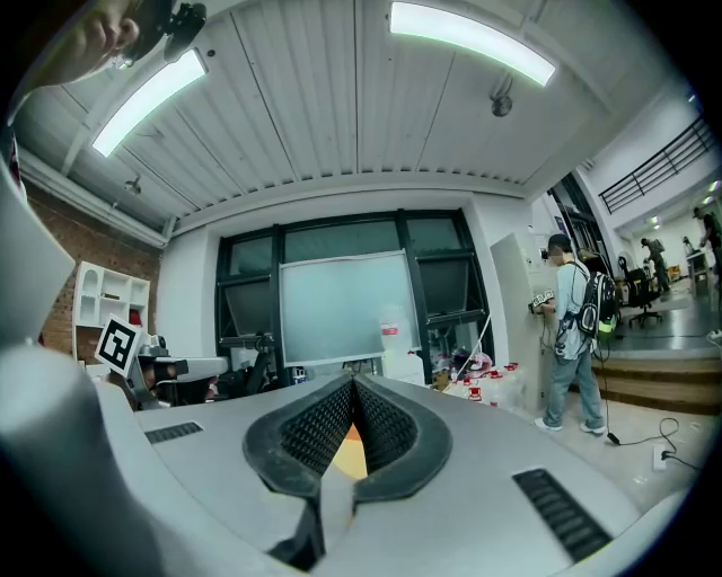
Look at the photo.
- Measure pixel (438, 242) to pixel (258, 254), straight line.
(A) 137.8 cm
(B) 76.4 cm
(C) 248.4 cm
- (C) 248.4 cm
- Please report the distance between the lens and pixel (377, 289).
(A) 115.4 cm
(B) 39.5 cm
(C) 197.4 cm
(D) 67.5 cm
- (C) 197.4 cm
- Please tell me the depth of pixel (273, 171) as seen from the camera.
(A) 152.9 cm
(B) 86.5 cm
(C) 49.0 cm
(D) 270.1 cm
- (A) 152.9 cm
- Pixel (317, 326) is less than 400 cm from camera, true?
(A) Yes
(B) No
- (A) Yes
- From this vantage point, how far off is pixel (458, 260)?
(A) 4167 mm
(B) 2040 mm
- (B) 2040 mm
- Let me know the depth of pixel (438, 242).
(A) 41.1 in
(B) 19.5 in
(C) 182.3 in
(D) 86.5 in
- (D) 86.5 in
